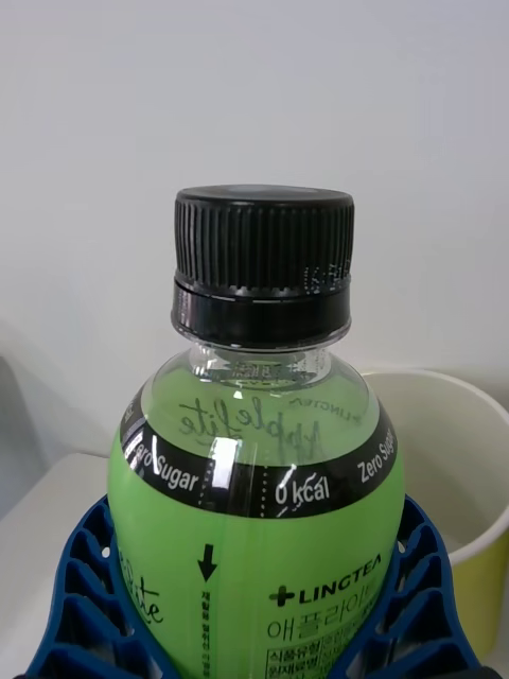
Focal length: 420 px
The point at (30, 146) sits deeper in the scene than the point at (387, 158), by 13.3 cm.
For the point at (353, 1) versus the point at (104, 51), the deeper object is the point at (104, 51).
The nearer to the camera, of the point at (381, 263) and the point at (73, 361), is the point at (381, 263).
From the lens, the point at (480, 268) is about 31.8 cm away.
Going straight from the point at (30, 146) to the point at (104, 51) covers 14.5 cm.
